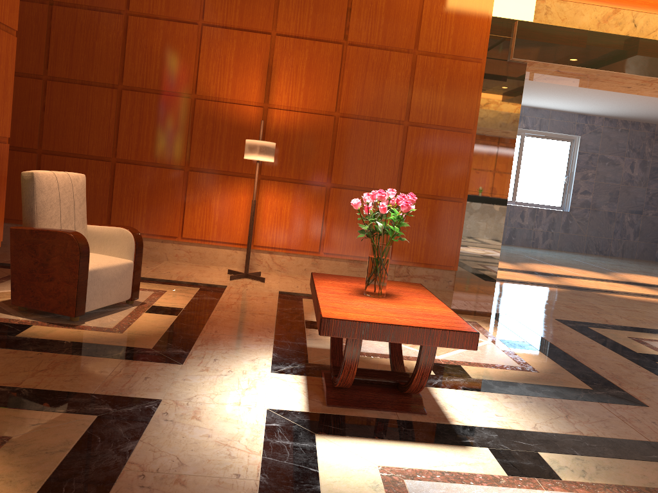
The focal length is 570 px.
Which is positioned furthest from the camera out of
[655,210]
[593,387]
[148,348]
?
[655,210]

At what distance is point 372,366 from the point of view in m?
3.59

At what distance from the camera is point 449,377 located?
3.57 meters

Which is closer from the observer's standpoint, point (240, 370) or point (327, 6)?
point (240, 370)

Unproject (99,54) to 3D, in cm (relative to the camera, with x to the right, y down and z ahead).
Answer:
(-249, -185, 619)

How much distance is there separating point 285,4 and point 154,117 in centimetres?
191

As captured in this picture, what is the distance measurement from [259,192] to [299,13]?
203cm

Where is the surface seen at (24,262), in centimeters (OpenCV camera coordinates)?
(-204, 26, 382)

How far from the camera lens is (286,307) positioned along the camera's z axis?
4.92 meters

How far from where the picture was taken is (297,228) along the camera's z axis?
651 centimetres

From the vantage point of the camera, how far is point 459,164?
6.56 metres

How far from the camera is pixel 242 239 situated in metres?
6.47

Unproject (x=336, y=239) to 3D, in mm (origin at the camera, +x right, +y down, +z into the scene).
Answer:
(85, 184, 6544)

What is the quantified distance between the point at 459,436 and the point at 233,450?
3.56 feet

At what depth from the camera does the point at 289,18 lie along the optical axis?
20.7 feet

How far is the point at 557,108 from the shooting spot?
13868 millimetres

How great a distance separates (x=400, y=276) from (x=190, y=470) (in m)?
4.76

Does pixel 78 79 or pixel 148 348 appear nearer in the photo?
pixel 148 348

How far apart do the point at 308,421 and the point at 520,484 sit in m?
0.96

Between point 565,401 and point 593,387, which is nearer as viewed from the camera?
point 565,401

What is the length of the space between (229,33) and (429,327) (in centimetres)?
476

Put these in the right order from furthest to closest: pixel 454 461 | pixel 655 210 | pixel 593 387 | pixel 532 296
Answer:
1. pixel 655 210
2. pixel 532 296
3. pixel 593 387
4. pixel 454 461

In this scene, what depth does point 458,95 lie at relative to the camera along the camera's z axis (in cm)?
649
